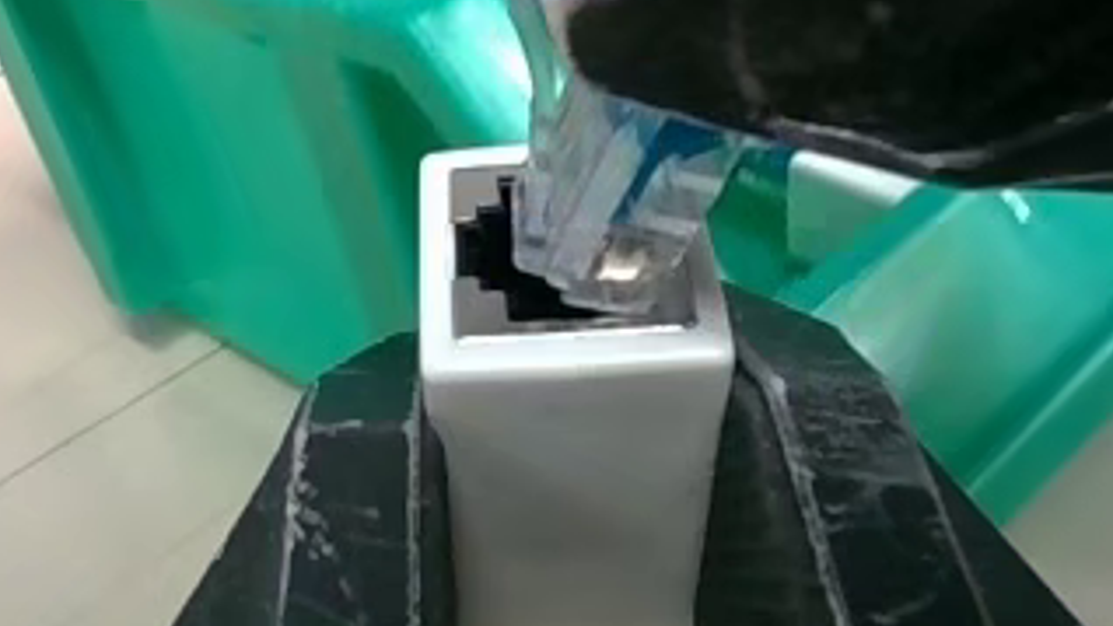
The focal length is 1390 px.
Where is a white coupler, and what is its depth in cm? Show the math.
Pixel: (575, 491)
Endpoints: (435, 426), (719, 426)
Size in the image = 719 - 435 = 284 px
Real size ≈ 1.6 cm
Distance = focal length × real size / size in the image = 1390 × 1.6 / 284 = 7.8 cm
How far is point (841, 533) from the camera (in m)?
0.07
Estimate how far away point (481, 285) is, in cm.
8.3
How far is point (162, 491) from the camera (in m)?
0.21
